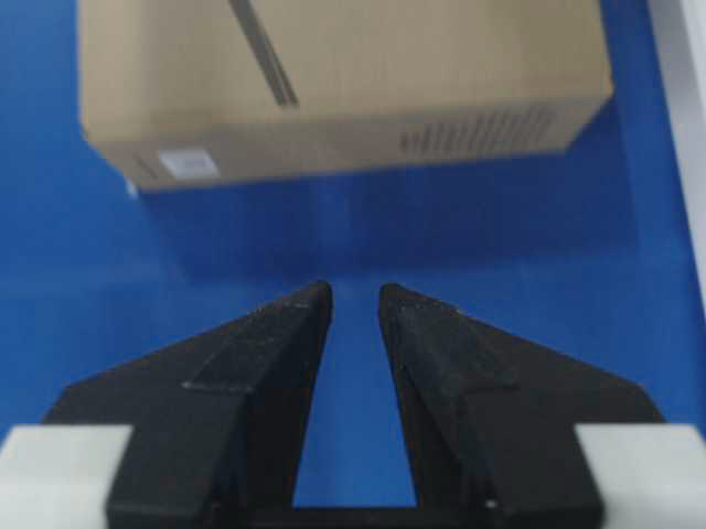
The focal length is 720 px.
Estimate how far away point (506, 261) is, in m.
0.34
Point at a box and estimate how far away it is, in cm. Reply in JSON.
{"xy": [343, 78], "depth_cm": 28.2}
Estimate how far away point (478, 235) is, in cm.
33.9
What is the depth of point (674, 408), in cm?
32.4
